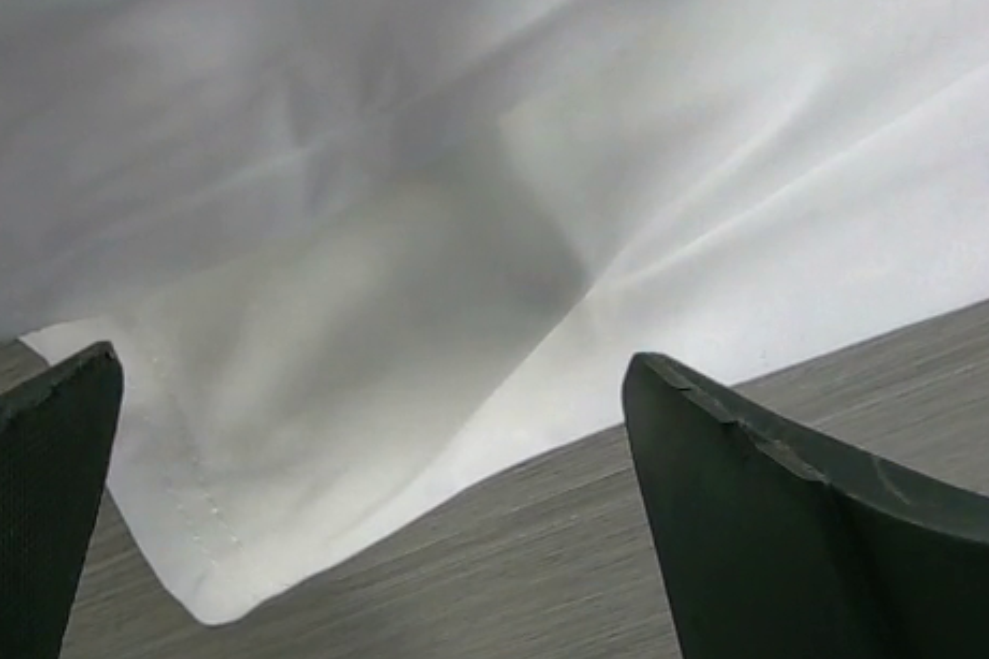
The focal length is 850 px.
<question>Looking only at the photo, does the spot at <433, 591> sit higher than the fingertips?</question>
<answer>no</answer>
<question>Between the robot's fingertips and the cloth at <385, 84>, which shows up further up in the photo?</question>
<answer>the cloth at <385, 84></answer>
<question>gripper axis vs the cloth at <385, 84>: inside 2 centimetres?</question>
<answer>no</answer>
